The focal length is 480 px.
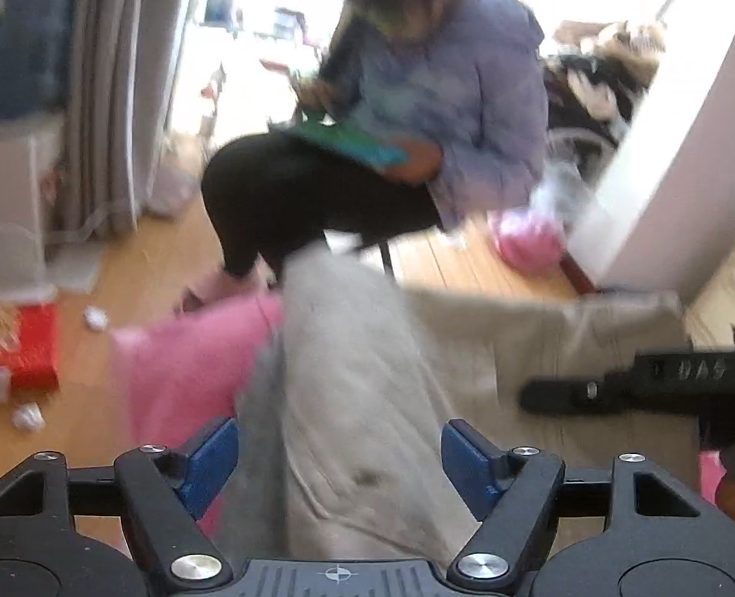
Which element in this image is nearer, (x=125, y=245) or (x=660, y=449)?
(x=660, y=449)

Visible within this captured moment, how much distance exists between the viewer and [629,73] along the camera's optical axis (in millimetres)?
1447

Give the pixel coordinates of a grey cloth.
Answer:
(255, 406)

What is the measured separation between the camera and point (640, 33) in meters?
1.366

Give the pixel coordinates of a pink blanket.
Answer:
(184, 367)

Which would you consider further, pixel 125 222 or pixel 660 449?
pixel 125 222

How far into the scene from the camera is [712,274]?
151.0cm

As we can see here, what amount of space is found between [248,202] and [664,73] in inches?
57.45

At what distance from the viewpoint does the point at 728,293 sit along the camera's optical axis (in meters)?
1.319

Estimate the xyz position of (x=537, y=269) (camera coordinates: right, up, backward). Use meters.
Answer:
(0.581, 0.102, -1.594)

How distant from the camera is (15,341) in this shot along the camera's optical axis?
69.4cm

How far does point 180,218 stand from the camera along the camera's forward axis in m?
1.219

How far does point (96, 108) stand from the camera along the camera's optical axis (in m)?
0.819

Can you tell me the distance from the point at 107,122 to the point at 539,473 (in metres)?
1.045

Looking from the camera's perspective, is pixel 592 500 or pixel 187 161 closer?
pixel 592 500

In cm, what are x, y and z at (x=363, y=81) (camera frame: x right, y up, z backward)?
(-0.4, 39.6, -82.4)

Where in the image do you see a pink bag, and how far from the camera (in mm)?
(526, 231), 1557 mm

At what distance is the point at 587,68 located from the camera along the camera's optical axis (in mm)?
1477

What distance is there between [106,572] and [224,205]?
697mm

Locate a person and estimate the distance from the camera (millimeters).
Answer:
[404,147], 778 millimeters

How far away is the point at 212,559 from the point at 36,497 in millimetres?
42
